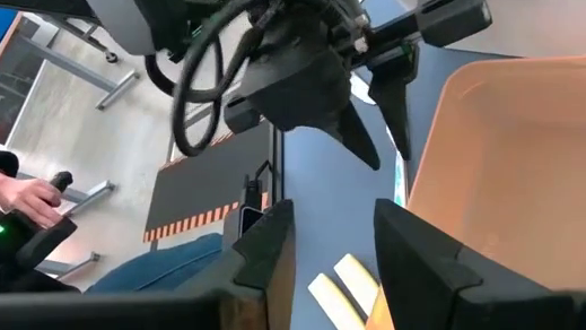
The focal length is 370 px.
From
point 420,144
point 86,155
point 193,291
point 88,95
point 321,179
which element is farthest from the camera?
point 88,95

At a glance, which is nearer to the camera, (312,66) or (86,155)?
(312,66)

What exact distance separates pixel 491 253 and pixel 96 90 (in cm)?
440.0

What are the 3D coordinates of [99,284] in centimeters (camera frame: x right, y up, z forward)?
(-38.5, -23.7, 73.9)

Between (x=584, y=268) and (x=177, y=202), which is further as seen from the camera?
(x=177, y=202)

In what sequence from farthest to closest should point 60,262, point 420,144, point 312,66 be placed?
point 60,262, point 420,144, point 312,66

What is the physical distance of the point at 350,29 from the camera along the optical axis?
17.1 centimetres

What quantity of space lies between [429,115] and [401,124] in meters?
0.085

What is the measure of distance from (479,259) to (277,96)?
0.133 metres

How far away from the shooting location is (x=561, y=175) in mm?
227

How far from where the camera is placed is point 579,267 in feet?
0.671

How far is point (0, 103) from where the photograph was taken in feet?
11.525

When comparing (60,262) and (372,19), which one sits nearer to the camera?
(372,19)

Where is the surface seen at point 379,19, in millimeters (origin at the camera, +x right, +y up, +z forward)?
(96, 160, 397)

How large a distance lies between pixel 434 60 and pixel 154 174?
2.244m

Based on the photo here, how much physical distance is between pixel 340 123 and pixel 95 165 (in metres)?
3.256

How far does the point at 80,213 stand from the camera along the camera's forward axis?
111.96 inches

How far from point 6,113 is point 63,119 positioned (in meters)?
0.701

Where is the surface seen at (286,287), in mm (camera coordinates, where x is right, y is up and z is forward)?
(-1, -26, 79)

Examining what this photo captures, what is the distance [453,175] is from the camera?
239 mm

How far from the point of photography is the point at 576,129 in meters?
0.232

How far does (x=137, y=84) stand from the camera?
3226 mm

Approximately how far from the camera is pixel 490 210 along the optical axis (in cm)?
24.8
